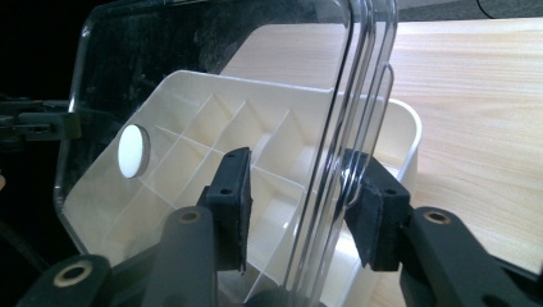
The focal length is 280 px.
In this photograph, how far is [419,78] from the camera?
26.7 centimetres

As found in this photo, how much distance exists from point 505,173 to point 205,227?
220mm

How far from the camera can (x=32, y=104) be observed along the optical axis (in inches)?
10.74

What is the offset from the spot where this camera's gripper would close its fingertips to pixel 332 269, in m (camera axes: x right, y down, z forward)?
(0.037, 0.080, 0.093)

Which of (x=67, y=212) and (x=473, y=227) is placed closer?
(x=473, y=227)

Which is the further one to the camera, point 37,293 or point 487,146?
point 487,146

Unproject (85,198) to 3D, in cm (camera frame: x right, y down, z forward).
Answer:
(-19.2, 4.8, 28.5)

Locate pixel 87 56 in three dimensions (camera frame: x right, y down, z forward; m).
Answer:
(-0.178, -0.093, 0.268)

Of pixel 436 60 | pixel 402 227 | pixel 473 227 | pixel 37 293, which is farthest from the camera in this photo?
pixel 436 60

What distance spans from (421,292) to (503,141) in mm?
203

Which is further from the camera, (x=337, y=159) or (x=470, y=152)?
(x=470, y=152)

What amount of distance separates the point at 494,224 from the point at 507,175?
0.037 m

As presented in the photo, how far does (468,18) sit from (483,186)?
3.972 feet

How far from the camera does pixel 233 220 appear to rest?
75mm

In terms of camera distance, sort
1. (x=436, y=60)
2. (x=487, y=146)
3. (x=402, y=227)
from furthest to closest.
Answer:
1. (x=436, y=60)
2. (x=487, y=146)
3. (x=402, y=227)

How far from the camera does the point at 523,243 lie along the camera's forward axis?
0.169 meters

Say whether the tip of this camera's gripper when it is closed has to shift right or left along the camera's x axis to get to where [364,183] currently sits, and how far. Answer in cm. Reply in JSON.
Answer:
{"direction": "right", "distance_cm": 1.8}

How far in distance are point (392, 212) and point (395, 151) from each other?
15.6 cm

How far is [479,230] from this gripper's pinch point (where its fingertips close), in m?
0.153

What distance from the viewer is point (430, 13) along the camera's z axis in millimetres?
1192

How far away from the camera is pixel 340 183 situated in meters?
0.082

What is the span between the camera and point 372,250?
0.075 m

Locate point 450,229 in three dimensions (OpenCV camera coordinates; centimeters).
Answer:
(4.2, 1.8, 6.4)

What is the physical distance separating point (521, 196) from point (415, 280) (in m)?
0.175

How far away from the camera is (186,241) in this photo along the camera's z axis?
0.062m

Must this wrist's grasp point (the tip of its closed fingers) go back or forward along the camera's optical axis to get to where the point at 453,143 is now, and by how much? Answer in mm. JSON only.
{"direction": "forward", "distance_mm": 107}

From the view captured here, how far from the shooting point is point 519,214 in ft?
0.582
